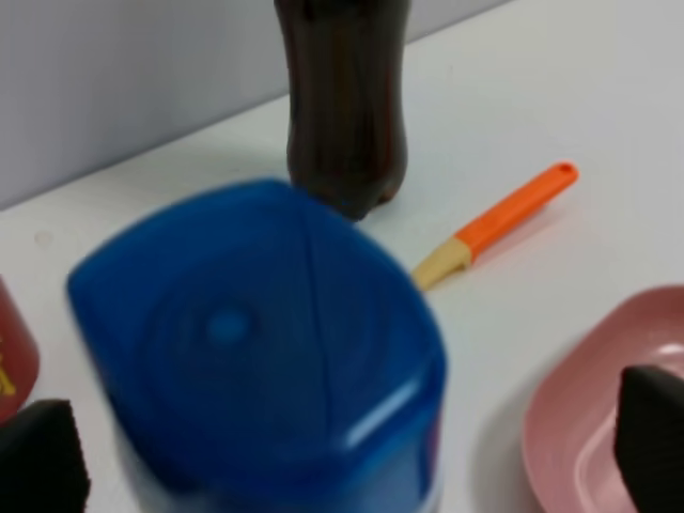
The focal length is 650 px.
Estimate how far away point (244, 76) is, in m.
0.389
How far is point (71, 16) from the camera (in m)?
0.313
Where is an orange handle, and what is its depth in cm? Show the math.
Position in the image: (497, 221)
Endpoints: (509, 195), (526, 217)
Span in pixels = sqrt((526 - 509)**2 + (217 - 195)**2) = 28 px
True span ~ 1.3 cm
Depth = focal length * true span / span in pixels = 650 * 1.3 / 28 = 30.2 cm
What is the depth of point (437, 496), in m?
0.219
